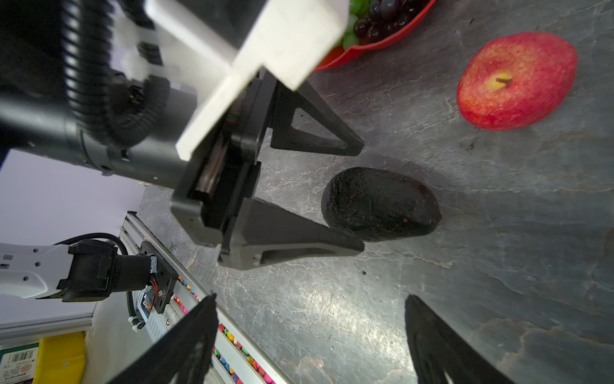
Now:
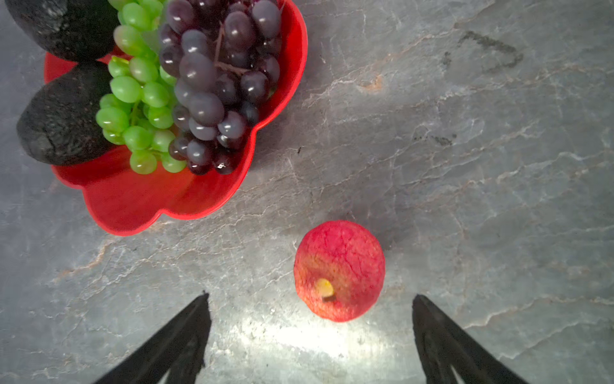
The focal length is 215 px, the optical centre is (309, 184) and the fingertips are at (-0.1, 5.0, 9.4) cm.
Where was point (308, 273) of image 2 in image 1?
[482, 67]
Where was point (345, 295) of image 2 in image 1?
[526, 71]
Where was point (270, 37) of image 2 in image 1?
out of view
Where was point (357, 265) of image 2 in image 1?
[549, 43]
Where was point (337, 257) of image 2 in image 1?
[524, 40]
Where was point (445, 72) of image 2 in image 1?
out of view
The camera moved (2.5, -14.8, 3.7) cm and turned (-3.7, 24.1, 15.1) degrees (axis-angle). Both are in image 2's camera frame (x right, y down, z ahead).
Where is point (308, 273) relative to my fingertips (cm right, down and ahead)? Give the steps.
Same point in image 1: (482, 67)
Lens distortion: small
Without the rotation = (482, 67) rotated by (3.7, -24.1, -15.1) degrees = (340, 46)
Disparity in y = 46 - 273 = -227 px
Pixels from centre = 46 - 184 = -138 px
Depth = (focal length * move down - pixels from centre * move ahead) / disparity = (215 * (-14.8) - (-138) * 3.7) / (-227) = (-3182 - (-510.6)) / (-227) = -2671.4 / (-227) = 11.8 cm
Right of the camera ~ -0.1 cm
Down from the camera ~ 4.5 cm
From the fingertips = (right, down, depth) - fingertips = (-0.1, 4.5, 11.8) - (-0.1, 5.0, 9.4) = (0.0, -0.5, 2.4) cm
Between the fingers? no
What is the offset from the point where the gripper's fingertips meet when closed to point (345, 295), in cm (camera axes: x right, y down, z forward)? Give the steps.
Same point in image 1: (526, 71)
Lens distortion: small
Without the rotation = (526, 71) rotated by (3.7, -24.1, -15.1) degrees = (369, 49)
Disparity in y = 49 - 295 = -246 px
Pixels from centre = 49 - 184 = -135 px
Depth = (focal length * move down - pixels from centre * move ahead) / disparity = (215 * (-14.8) - (-135) * 3.7) / (-246) = (-3182 - (-499.5)) / (-246) = -2682.5 / (-246) = 10.9 cm
Right of the camera ~ 1.8 cm
Down from the camera ~ 5.3 cm
From the fingertips = (right, down, depth) - fingertips = (1.8, 5.3, 10.9) - (-0.1, 5.0, 9.4) = (1.9, 0.3, 1.5) cm
Between the fingers? maybe
